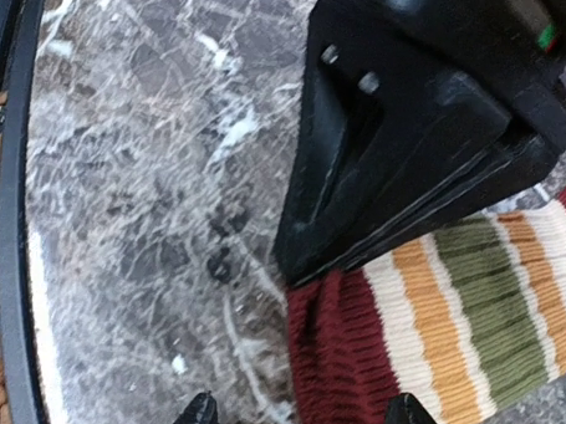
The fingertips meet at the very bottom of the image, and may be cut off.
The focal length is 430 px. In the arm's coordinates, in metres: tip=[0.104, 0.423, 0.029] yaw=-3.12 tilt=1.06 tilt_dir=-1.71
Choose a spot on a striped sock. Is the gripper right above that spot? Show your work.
Striped sock: pixel (488, 307)
Going straight down, the gripper lands at: (284, 419)
Gap right in the picture ≈ 0.075 m
Gap up in the picture ≈ 0.036 m
Picture right, in the arm's axes = (cos(yaw), sin(yaw)) = (cos(-3.12), sin(-3.12)) = (-1.000, -0.022)
Picture up, in the arm's axes = (-sin(yaw), cos(yaw)) = (0.022, -1.000)
Move = gap right · picture right + gap up · picture up = 0.075 · (-1.000, -0.022) + 0.036 · (0.022, -1.000) = (-0.074, -0.038) m
Target = tip + move = (0.104, 0.423) + (-0.074, -0.038) = (0.030, 0.385) m
Distance to move = √((-0.074)² + (-0.038)²) = 0.083 m
Lined up (within 0.02 m)? 0.083 ≥ 0.02, so no
